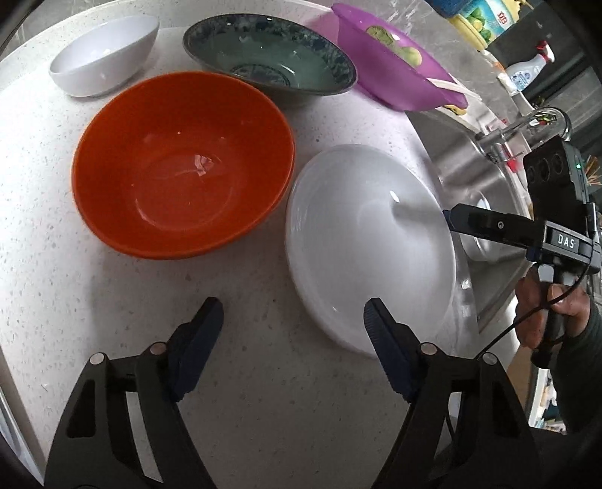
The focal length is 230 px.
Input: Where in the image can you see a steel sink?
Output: column 470, row 169
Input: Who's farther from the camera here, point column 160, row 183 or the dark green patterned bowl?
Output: It would be the dark green patterned bowl.
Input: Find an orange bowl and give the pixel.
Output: column 180, row 165
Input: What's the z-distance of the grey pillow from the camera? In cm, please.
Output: I can't tell, because I don't see any grey pillow.
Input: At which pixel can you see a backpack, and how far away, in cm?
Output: This photo doesn't show any backpack.
